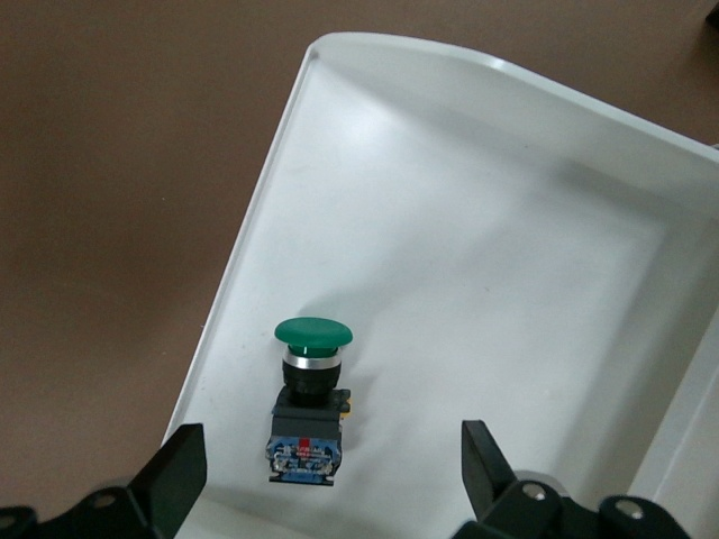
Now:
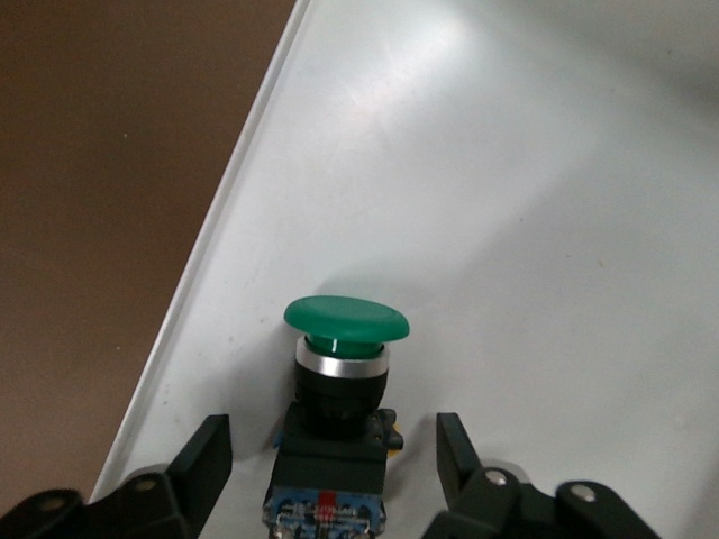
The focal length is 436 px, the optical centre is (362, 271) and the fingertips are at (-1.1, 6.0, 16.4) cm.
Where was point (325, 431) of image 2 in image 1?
[302, 402]
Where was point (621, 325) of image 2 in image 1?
[503, 329]
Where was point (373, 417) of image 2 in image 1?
[335, 394]
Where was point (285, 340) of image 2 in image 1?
[278, 346]
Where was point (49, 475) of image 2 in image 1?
[118, 446]
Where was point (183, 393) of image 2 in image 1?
[214, 382]
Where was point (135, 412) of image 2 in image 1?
[184, 396]
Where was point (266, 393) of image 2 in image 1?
[268, 380]
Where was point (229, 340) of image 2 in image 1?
[242, 347]
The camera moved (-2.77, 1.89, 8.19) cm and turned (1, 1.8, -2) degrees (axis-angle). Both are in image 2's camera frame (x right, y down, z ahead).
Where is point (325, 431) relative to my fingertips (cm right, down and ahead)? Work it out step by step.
Same point in image 1: (302, 402)
Lens distortion: small
With the camera's turn undone = (302, 402) rotated by (-1, -1.8, 2) degrees = (283, 409)
Parallax in x = 283 - 325 = -42 px
Pixels from centre = 283 - 362 = -79 px
Depth = (focal length * move right - pixels from centre * move ahead) / parallax = (436 * (-2.77) - (-79) * 8.19) / (-42) = (-1207.72 - (-647.01)) / (-42) = -560.71 / (-42) = 13.4 cm
Right of the camera = (x - centre x) * depth / focal length = (325 - 362) * 13.4 / 436 = -1.1 cm
Down from the camera = (y - centre y) * depth / focal length = (431 - 271) * 13.4 / 436 = 4.9 cm
From the fingertips = (right, down, depth) - fingertips = (-1.1, 4.9, 13.4) - (-1.1, 6.0, 16.4) = (0.0, -1.1, -3.0) cm
Between the fingers? maybe
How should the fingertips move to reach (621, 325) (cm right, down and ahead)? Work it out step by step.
Same point in image 1: (503, 329)
Lens distortion: small
With the camera's turn undone = (503, 329) rotated by (-1, -1.8, 2) degrees = (486, 341)
Parallax in x = 486 - 621 = -135 px
Pixels from centre = 486 - 362 = 124 px
Depth = (focal length * move right - pixels from centre * move ahead) / parallax = (436 * (-2.77) - 124 * 8.19) / (-135) = (-1207.72 - 1015.56) / (-135) = -2223.28 / (-135) = 16.5 cm
Right of the camera = (x - centre x) * depth / focal length = (621 - 362) * 16.5 / 436 = 9.8 cm
Down from the camera = (y - centre y) * depth / focal length = (325 - 271) * 16.5 / 436 = 2.0 cm
From the fingertips = (right, down, depth) - fingertips = (9.8, 2.0, 16.5) - (-1.1, 6.0, 16.4) = (10.9, -4.0, 0.1) cm
Between the fingers? no
